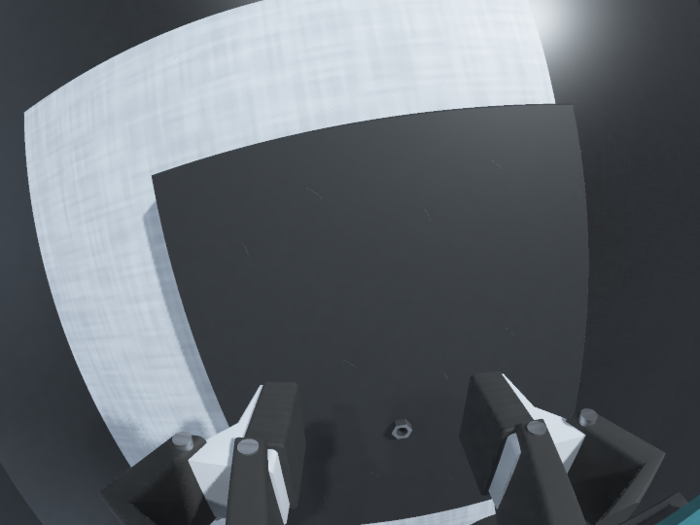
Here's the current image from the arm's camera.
Report the depth value at pixel [396, 336]. Measure in cm. Tell me briefly. -> The range from the camera to pixel [396, 336] is 15.4 cm.
Along the viewing direction, how far away is the box at [387, 289]? Measure in cm. Tell me briefly. -> The estimated depth of the box at [387, 289] from the camera is 14.9 cm.
how far apart the nut at [403, 432] and the box at [387, 289]
Measure in cm. Tell me briefly. -> Going straight from the nut at [403, 432] to the box at [387, 289] covers 8.1 cm.
